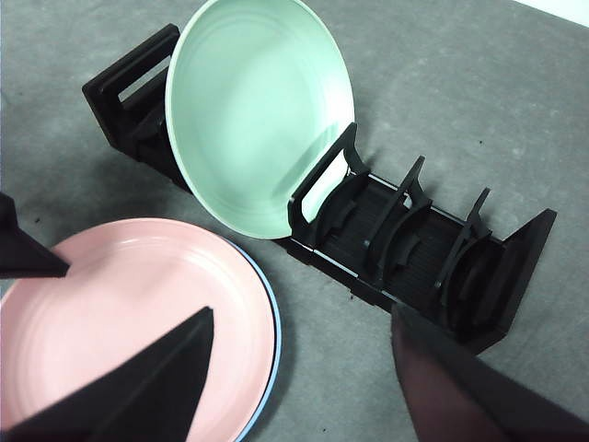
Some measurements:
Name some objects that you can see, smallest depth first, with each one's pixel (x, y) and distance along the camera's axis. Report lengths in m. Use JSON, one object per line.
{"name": "blue plate", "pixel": [270, 292], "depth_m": 0.338}
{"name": "pink plate", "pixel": [127, 284], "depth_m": 0.357}
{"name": "light green plate", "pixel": [258, 91], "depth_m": 0.360}
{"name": "black dish rack", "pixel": [388, 243], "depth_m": 0.360}

